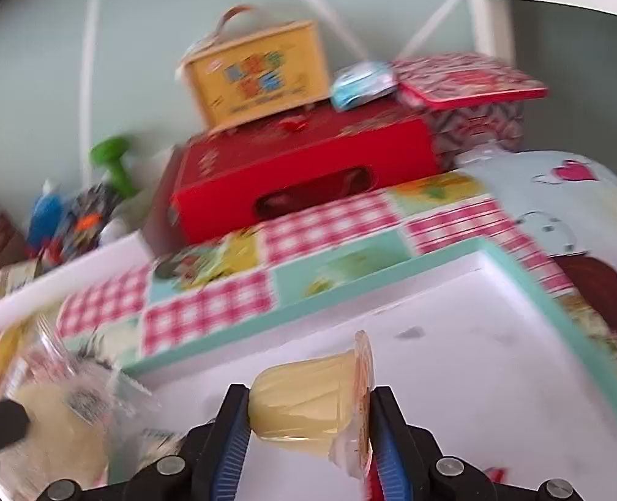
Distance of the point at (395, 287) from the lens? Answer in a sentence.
The point at (395, 287) appears at a camera distance of 26.4 centimeters.

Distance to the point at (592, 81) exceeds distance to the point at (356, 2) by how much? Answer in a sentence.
Measured from the camera, the point at (592, 81) sits behind the point at (356, 2) by 11.4 centimeters.

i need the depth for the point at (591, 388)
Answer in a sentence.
The z-distance from the camera to the point at (591, 388) is 15.9 centimeters.

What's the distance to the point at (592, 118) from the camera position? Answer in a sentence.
The point at (592, 118) is at a depth of 73.7 centimeters.

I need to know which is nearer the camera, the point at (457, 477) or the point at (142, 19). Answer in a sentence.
The point at (457, 477) and the point at (142, 19) differ in depth, and the closer of them is the point at (457, 477).

